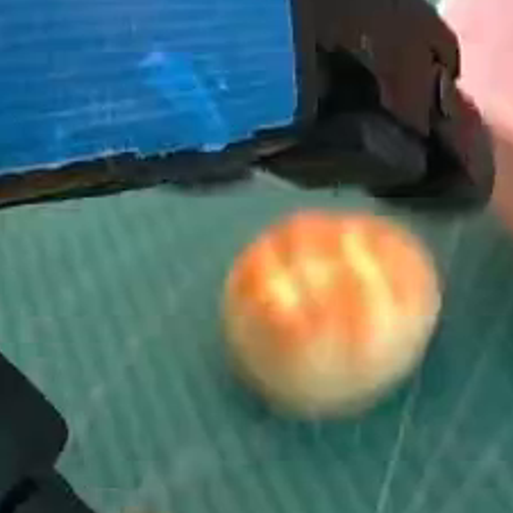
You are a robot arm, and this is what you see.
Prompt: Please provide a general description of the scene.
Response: A blurred, round object in orange and cream tones lies on a green, faintly lined surface. A blue panel with a dark edge occupies the upper left, and dark parts appear at the upper right and lower left. A pink area is visible in the upper right corner.

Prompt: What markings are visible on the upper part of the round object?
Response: Orange patches with pale yellow streaks

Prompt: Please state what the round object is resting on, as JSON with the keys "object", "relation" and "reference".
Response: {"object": "round object", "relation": "on", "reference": "green surface"}

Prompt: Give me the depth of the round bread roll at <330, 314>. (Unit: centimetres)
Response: The camera is 29.6 cm from the round bread roll at <330, 314>.

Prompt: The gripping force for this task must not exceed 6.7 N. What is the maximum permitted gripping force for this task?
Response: The maximum permitted gripping force is 6.7 N.

